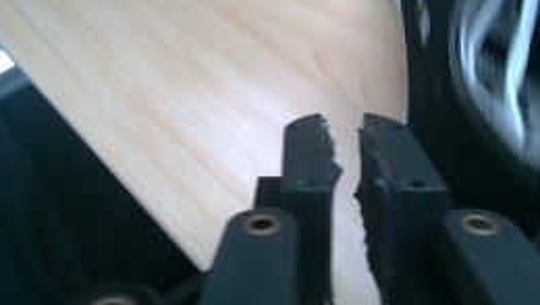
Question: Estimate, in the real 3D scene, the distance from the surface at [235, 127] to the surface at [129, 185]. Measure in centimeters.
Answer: 4.8cm

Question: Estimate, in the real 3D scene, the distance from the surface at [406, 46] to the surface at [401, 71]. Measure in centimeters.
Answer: 1.2cm

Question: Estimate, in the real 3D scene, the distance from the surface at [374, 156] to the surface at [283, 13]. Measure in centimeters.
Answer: 16.1cm

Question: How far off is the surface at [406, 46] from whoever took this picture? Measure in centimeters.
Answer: 19.7cm

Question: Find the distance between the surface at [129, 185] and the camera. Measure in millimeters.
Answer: 183mm

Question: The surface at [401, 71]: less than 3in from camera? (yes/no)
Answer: No

